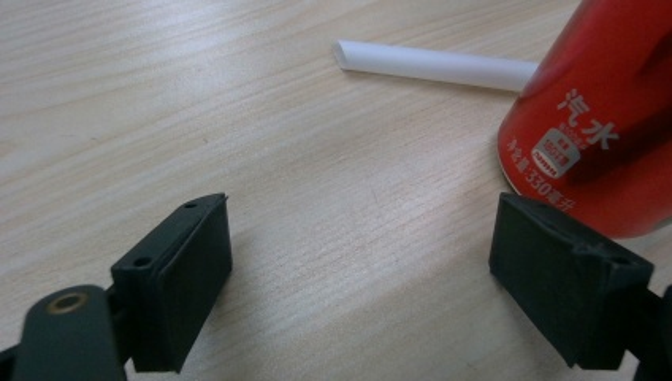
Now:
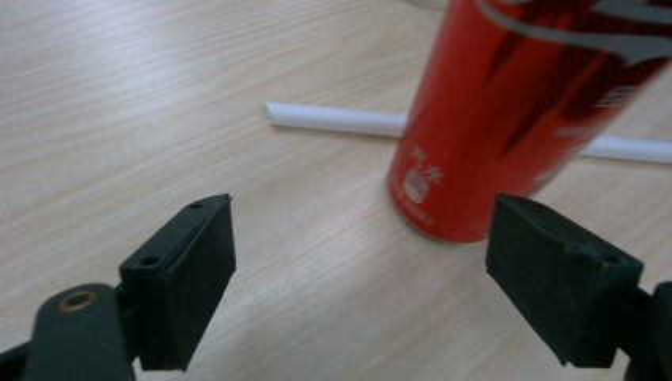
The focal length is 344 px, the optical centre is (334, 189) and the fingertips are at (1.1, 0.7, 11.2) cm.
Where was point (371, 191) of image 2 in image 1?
[472, 159]
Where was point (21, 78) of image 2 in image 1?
[63, 11]
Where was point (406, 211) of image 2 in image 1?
[527, 189]
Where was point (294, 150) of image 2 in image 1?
[371, 102]
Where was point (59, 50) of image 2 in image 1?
out of view
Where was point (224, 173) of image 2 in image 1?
[284, 127]
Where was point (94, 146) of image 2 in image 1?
[135, 89]
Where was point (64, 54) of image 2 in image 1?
out of view
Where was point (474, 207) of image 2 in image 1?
[639, 188]
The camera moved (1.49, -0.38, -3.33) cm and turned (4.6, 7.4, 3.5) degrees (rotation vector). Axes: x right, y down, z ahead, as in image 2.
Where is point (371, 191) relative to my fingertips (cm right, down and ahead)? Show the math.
Match in image 1: (472, 159)
Lens distortion: small
With the camera's turn undone = (472, 159) rotated by (-4.6, -7.4, -3.5) degrees = (421, 181)
Disparity in x = 421 - 371 = 50 px
Pixels from centre = 421 - 334 = 87 px
Depth = (focal length * move right - pixels from centre * move ahead) / disparity = (344 * 1.49 - 87 * (-3.33)) / 50 = (512.56 - (-289.71)) / 50 = 802.27 / 50 = 16.0 cm
Right of the camera = (x - centre x) * depth / focal length = (371 - 334) * 16.0 / 344 = 1.7 cm
Down from the camera = (y - centre y) * depth / focal length = (191 - 189) * 16.0 / 344 = 0.1 cm
Offset = (right, down, depth) - fingertips = (1.7, 0.1, 16.0) - (1.1, 0.7, 11.2) = (0.6, -0.6, 4.8) cm
If I closed now, would that point be between the fingertips? no
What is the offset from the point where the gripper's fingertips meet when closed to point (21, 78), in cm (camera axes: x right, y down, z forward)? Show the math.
Match in image 1: (63, 11)
Lens distortion: small
With the camera's turn undone = (63, 11) rotated by (-4.6, -7.4, -3.5) degrees = (-16, 45)
Disparity in x = -16 - 21 = -37 px
Pixels from centre = -16 - 334 = -350 px
Depth = (focal length * move right - pixels from centre * move ahead) / disparity = (344 * 1.49 - (-350) * (-3.33)) / (-37) = (512.56 - 1165.5) / (-37) = -652.94 / (-37) = 17.6 cm
Right of the camera = (x - centre x) * depth / focal length = (21 - 334) * 17.6 / 344 = -16.0 cm
Down from the camera = (y - centre y) * depth / focal length = (78 - 189) * 17.6 / 344 = -5.7 cm
Offset = (right, down, depth) - fingertips = (-16.0, -5.7, 17.6) - (1.1, 0.7, 11.2) = (-17.1, -6.4, 6.4) cm
If I closed now, would that point be between the fingertips? no
